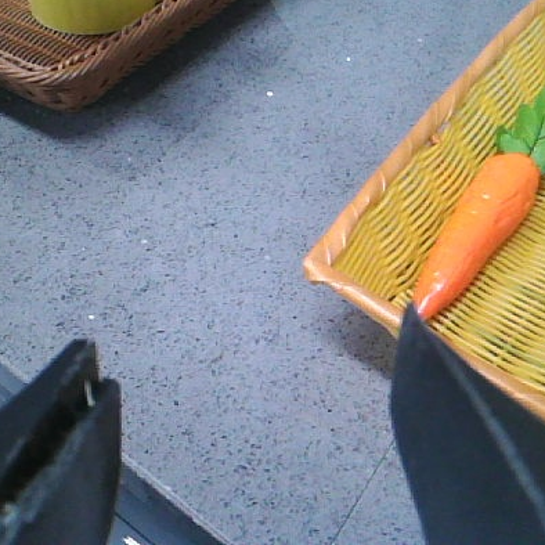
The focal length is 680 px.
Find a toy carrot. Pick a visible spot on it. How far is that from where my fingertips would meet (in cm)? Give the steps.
Where the fingertips would meet: at (255, 383), depth ≈ 11.7 cm
Toy carrot: at (495, 202), depth ≈ 40.9 cm
Ahead = object depth − fingertip depth = 40.9 − 11.7 = 29.2 cm
Right of the fingertips ≈ 15.1 cm
Down from the fingertips ≈ -2.9 cm
Distance = √(ahead² + right² + down²) = √(29.2² + 15.1² + (-2.9)²) = 33.0 cm
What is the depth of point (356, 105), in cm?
53.9
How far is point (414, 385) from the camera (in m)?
0.100
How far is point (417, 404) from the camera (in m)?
0.100
